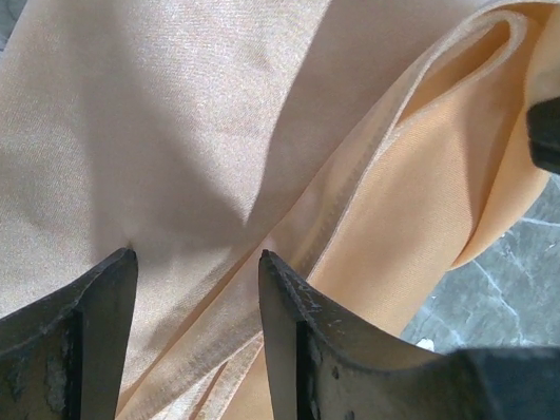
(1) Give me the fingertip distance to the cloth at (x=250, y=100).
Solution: 2.1 inches
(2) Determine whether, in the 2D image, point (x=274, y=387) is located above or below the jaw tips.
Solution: below
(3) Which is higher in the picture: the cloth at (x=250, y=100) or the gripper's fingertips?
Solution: the cloth at (x=250, y=100)
